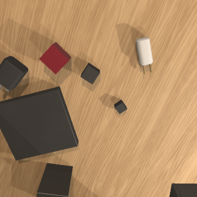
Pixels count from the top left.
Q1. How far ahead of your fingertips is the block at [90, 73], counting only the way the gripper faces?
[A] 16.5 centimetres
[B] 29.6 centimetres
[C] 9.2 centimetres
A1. [B] 29.6 centimetres

